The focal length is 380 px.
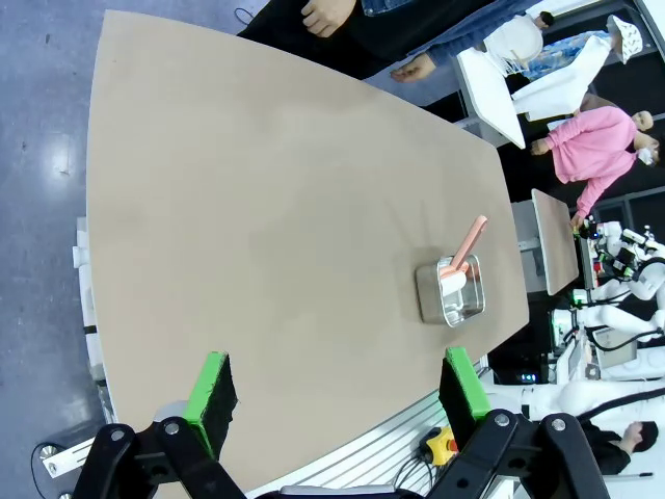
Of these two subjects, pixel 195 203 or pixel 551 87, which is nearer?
pixel 195 203

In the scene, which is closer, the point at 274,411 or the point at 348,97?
the point at 274,411

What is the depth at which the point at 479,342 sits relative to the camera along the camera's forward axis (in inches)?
32.13

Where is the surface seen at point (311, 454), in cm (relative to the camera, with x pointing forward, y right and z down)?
(44.1, -2.6, 25.6)

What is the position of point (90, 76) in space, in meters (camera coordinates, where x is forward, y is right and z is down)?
(1.034, -0.847, -0.630)

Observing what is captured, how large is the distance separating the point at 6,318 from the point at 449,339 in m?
1.155

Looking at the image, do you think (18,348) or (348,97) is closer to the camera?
(348,97)

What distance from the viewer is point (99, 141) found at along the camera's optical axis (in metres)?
0.325

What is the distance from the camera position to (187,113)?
403 mm

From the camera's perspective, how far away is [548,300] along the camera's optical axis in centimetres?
192.1

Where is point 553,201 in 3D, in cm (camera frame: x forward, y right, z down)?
(222.4, 148.8, -36.5)

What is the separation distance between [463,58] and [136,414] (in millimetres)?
1456

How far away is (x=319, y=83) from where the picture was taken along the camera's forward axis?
57.6cm

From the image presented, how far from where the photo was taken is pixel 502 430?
89 millimetres

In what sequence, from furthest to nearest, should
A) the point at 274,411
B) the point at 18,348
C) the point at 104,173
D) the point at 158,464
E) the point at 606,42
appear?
the point at 606,42 → the point at 18,348 → the point at 274,411 → the point at 104,173 → the point at 158,464

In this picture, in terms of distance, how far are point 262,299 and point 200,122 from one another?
0.740ft

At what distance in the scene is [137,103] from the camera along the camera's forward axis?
35.9 centimetres

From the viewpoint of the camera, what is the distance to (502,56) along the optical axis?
161.8 cm

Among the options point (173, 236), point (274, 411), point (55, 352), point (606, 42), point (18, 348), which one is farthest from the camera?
point (606, 42)

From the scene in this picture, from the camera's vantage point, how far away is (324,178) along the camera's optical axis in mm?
547

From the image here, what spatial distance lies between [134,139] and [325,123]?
12.14 inches

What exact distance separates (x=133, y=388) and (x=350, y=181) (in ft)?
1.400

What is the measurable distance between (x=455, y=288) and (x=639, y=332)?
5.209 ft
